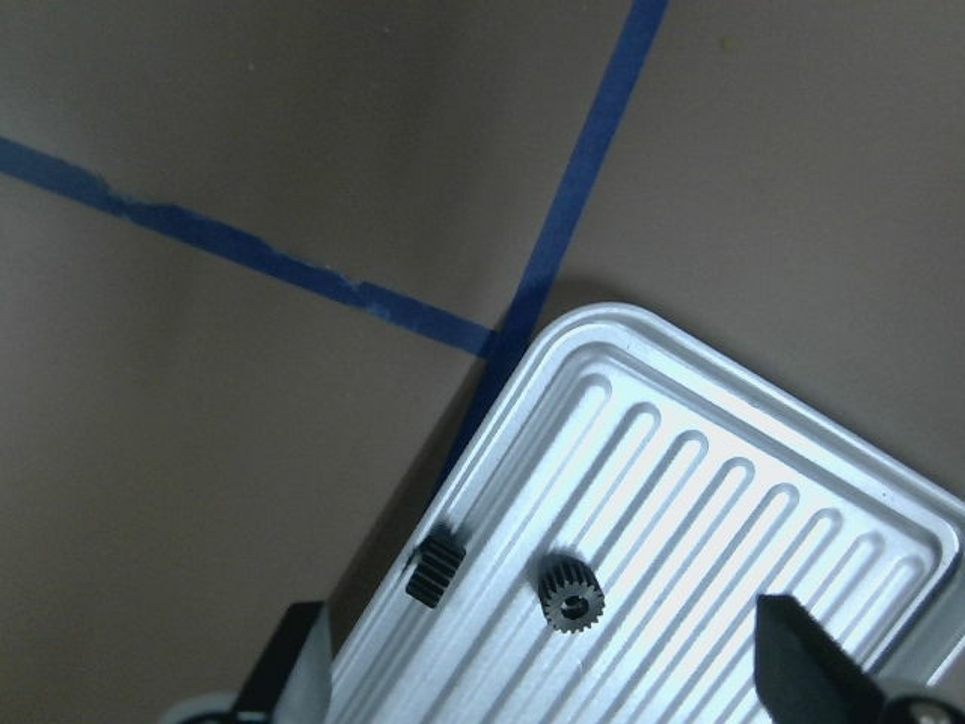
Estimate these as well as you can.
Are my finger tips less than 20 centimeters off from the whitish metal tray located at [635, 453]? Write 1 for yes and 0 for no.

1

Tell me the sideways offset of the small black gear located at [570, 595] relative to the end effector.

Close to 1.7 centimeters to the right.

For this image, determine the depth of the small black gear located at [570, 595].

That's 23.8 centimeters.

